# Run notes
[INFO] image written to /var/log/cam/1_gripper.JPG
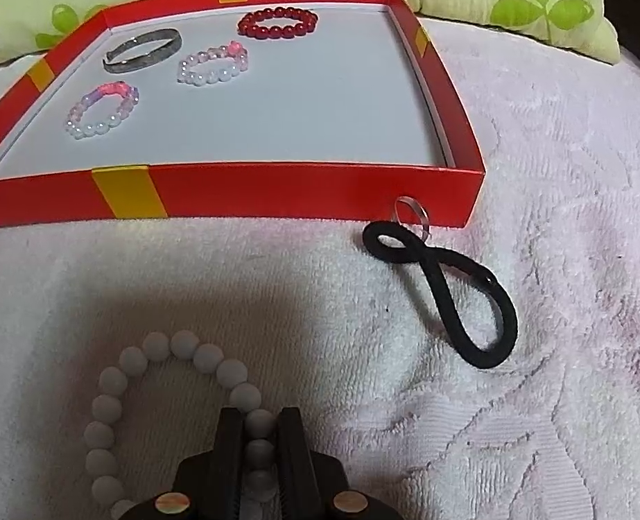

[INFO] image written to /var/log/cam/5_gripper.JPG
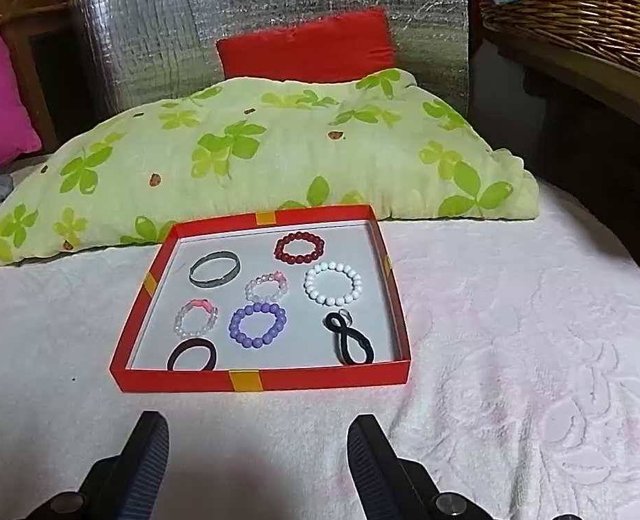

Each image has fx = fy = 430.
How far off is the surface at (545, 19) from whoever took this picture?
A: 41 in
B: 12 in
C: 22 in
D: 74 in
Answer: C
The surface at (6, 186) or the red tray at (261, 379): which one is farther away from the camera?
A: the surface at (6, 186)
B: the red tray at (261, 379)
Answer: A
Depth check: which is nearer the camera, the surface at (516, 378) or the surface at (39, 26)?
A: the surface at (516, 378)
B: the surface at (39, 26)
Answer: A
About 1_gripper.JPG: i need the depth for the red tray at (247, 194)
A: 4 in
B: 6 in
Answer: B
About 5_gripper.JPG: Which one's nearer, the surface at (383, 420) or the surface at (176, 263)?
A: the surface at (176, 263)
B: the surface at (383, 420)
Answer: B
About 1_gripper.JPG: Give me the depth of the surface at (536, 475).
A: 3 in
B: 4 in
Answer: B
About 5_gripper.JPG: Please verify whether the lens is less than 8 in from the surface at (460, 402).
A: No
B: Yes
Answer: A
